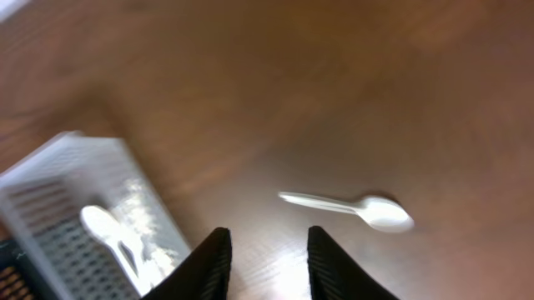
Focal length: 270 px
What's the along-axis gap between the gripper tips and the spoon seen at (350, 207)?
About 9 in

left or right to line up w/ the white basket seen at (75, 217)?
Left

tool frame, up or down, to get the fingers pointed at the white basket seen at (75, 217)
Down

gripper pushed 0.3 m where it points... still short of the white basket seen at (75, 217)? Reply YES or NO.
NO

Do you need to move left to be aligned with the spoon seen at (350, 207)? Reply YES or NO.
NO

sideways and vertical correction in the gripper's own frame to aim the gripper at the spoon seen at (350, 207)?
Right 5 in; down 6 in

